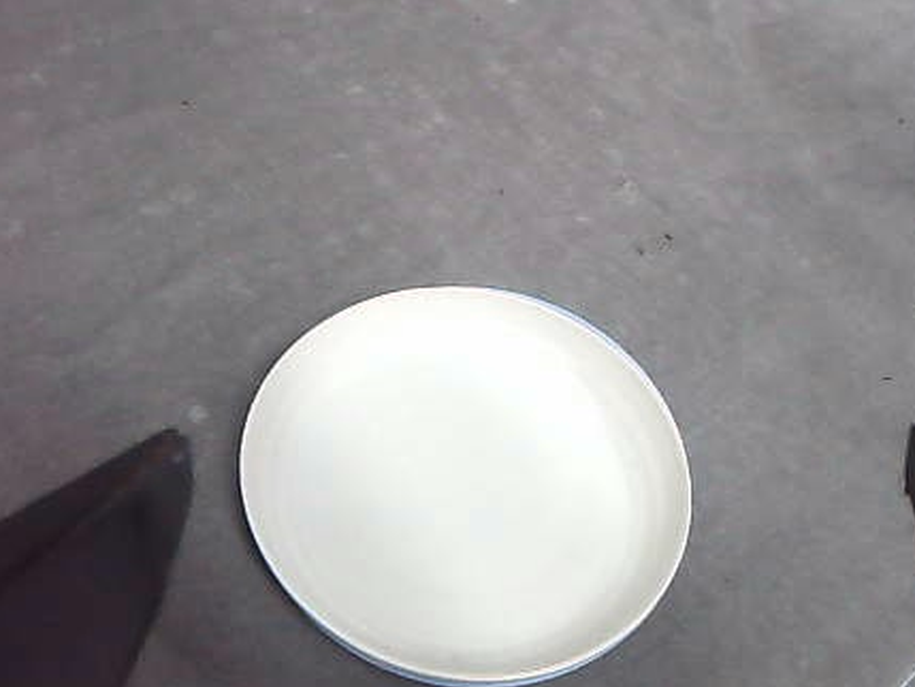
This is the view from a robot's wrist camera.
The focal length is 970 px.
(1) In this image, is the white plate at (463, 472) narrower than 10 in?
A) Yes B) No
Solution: A
